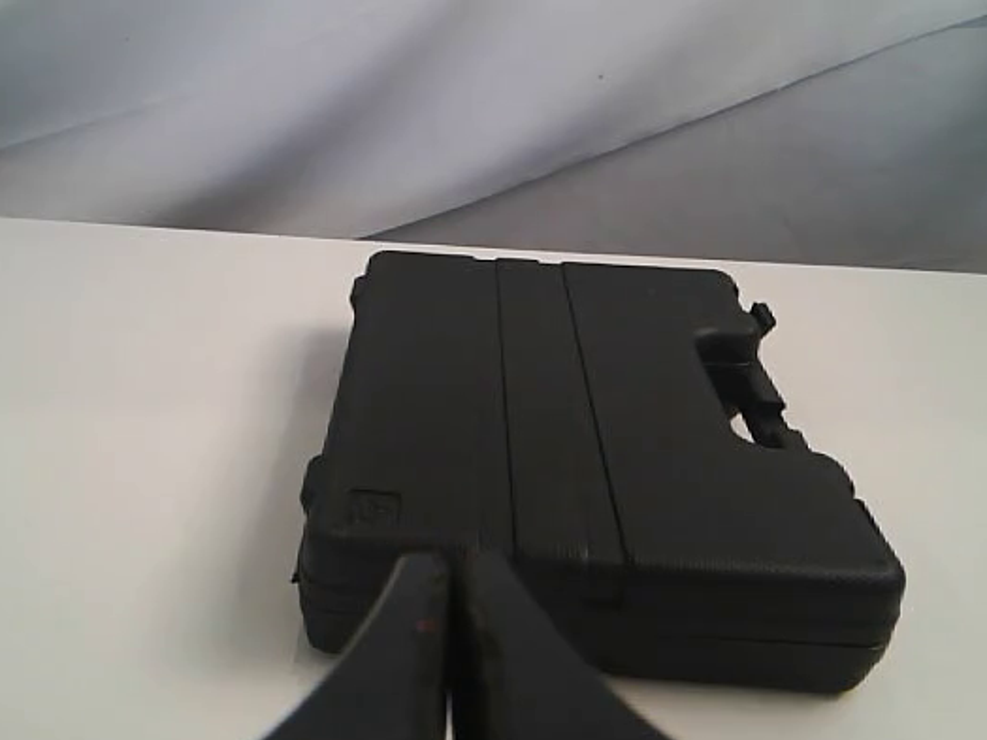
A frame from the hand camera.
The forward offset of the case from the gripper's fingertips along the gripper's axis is 10.4 in.
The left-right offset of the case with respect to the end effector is 1.4 in to the right.
